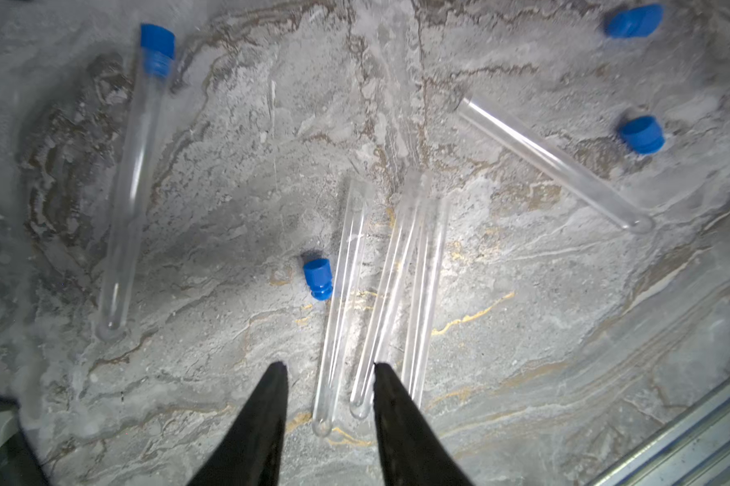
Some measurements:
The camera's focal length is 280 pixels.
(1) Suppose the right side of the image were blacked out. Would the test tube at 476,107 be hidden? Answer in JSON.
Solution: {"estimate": "yes"}
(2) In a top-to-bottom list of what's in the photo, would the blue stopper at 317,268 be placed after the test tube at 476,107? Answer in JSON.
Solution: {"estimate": "yes"}
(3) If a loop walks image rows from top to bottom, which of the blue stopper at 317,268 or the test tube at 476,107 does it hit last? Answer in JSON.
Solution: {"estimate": "the blue stopper"}
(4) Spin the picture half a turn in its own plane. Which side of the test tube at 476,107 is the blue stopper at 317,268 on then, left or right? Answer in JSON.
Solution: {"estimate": "right"}
